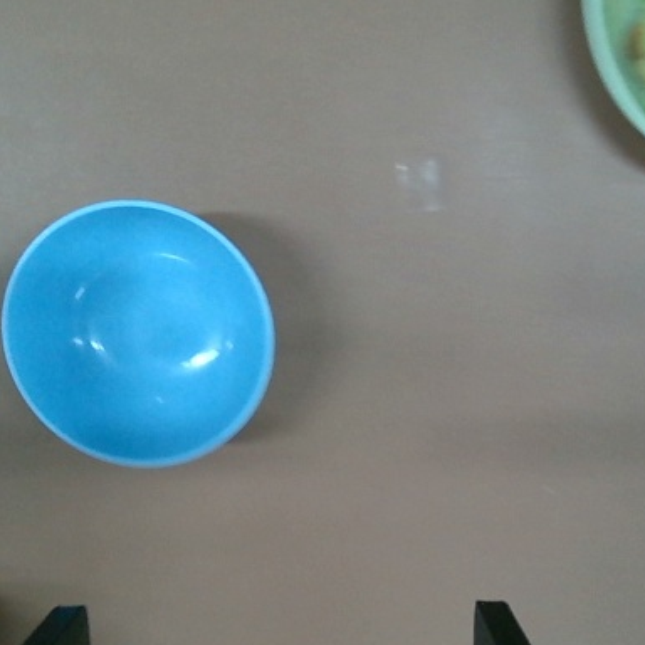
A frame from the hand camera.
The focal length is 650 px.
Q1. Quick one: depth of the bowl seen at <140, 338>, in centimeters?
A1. 37

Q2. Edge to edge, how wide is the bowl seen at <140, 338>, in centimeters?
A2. 14

